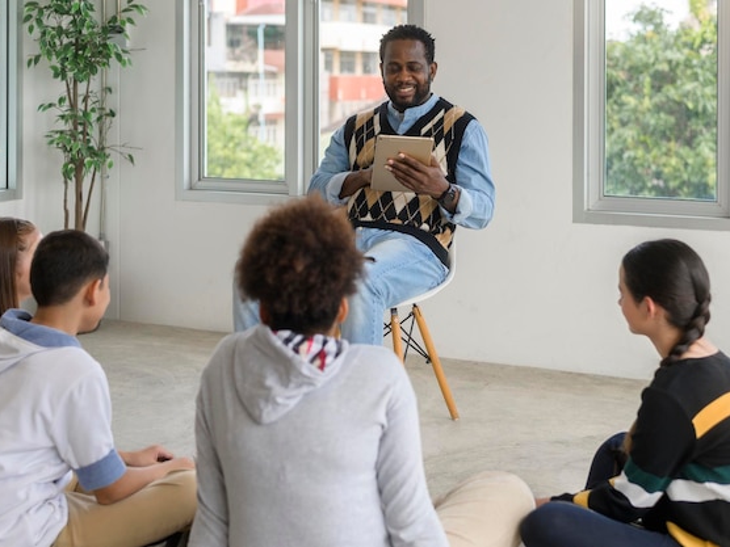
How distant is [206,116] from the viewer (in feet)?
18.7

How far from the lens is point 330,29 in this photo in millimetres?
5342

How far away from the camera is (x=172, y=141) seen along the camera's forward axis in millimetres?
5655

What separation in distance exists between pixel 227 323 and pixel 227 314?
0.16 feet

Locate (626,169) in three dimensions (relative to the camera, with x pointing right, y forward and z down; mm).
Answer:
(1069, 4800, -423)

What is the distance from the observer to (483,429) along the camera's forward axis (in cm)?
401

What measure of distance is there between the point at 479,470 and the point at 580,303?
1.45 m

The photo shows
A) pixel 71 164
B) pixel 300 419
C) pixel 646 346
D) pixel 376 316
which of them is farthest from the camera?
pixel 71 164

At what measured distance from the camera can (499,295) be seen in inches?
196

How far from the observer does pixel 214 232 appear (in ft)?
18.4

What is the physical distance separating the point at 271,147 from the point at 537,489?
2646 millimetres

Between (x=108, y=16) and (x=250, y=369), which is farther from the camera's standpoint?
(x=108, y=16)

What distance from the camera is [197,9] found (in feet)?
18.4

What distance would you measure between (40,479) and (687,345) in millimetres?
1245

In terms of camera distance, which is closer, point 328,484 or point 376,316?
point 328,484

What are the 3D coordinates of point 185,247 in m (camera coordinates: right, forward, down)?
(-0.87, 5.70, -0.13)

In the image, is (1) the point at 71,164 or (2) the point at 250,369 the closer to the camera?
(2) the point at 250,369

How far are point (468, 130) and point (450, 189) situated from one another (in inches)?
11.3

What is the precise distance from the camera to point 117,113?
5.75 metres

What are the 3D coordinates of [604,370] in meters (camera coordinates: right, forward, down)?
(0.98, 4.80, 0.40)

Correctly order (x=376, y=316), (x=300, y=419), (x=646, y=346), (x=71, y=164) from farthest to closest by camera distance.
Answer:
1. (x=71, y=164)
2. (x=646, y=346)
3. (x=376, y=316)
4. (x=300, y=419)

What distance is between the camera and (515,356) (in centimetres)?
499

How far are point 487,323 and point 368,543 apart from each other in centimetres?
325
